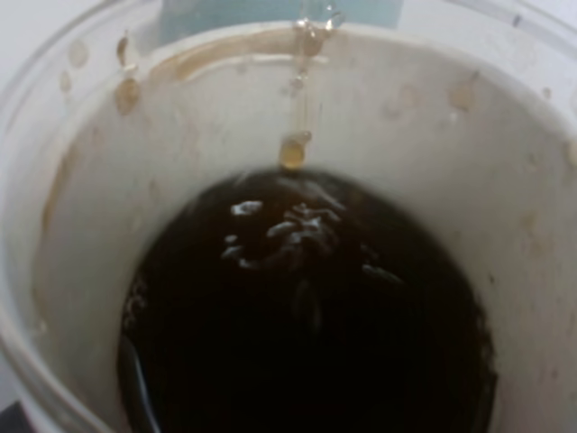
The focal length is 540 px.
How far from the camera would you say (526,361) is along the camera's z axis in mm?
102
